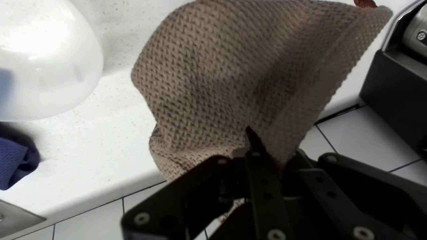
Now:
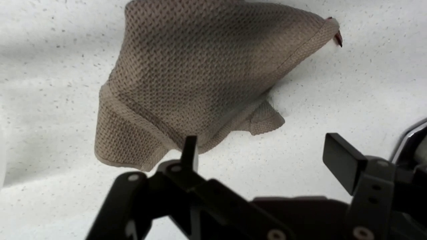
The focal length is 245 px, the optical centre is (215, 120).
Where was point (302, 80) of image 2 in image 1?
out of view
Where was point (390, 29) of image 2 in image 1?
out of view
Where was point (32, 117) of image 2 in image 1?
[100, 19]
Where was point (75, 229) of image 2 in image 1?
[135, 118]
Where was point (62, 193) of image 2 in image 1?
[124, 87]
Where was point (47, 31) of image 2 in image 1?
out of view
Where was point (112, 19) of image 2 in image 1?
out of view
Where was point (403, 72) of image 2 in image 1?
out of view
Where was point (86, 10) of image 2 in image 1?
out of view
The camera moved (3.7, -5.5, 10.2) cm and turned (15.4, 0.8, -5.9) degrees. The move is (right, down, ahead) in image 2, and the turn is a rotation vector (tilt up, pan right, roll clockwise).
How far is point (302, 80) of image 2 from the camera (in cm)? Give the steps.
Same point in image 1: out of view, so can't triangulate
Depth by eye ~ 30.2 cm
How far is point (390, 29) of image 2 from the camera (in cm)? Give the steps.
Same point in image 1: out of view, so can't triangulate
Depth by eye ~ 28.8 cm
